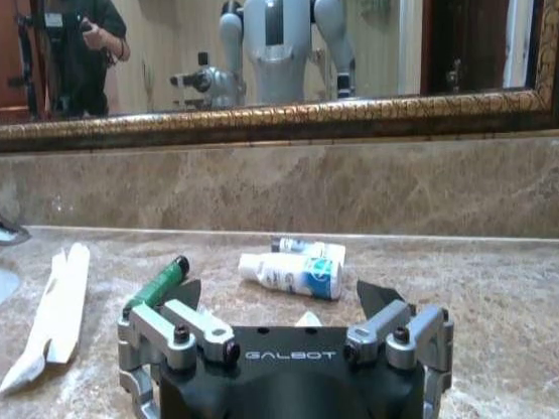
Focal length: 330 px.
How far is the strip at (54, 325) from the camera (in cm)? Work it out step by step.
Physical size ≈ 15.8 cm
Opposite edges: (32, 381), (86, 248)
Size in the image = √((86 − 32)² + (381 − 248)²) = 144 px
Distance from the camera = focal length × physical size ÷ size in the image = 330 × 15.8 ÷ 144 = 36.2 cm
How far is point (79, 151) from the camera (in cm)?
69.1
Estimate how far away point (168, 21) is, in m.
2.85
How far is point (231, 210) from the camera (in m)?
0.62
